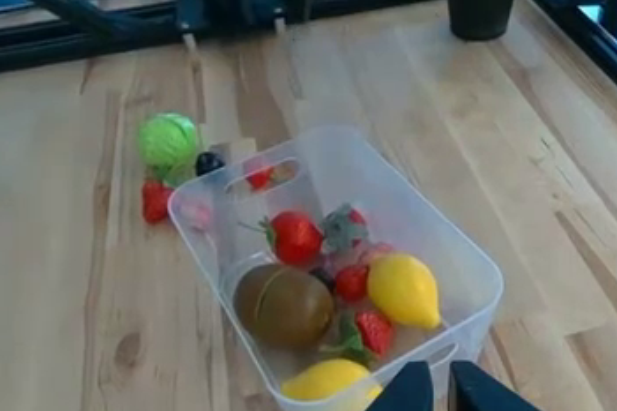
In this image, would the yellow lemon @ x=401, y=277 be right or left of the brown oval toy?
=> Right.
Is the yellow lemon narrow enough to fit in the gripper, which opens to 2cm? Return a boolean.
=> False
